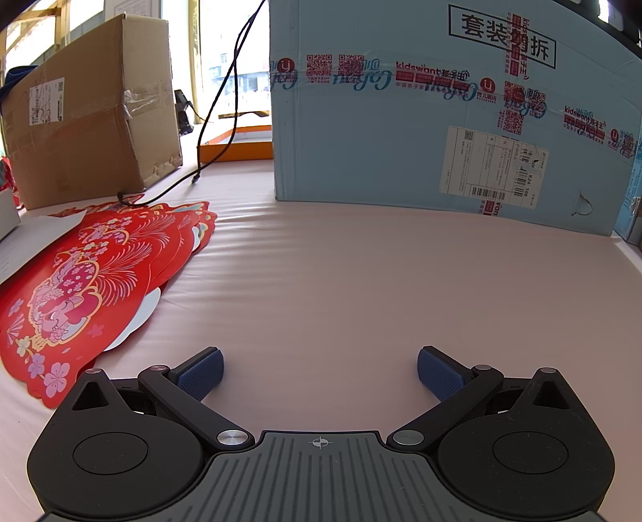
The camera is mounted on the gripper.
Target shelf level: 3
Would you say the pink table at (361, 281) lies more than 20 inches from where the camera is?
Answer:
no
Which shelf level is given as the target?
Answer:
Level 3
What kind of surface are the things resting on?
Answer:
A pale pink, smooth covered tabletop
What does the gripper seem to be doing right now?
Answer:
The gripper is open and empty, facing an open stretch of the surface, so no particular task is clear yet.
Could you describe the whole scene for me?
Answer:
An open two-fingered gripper faces a pale pink surface with a big light-blue carton at the back right and a brown cardboard box at the back left. Red decorations with floral patterns are piled on the left, and a black cable hangs down near the boxes. Bright light comes in from behind.
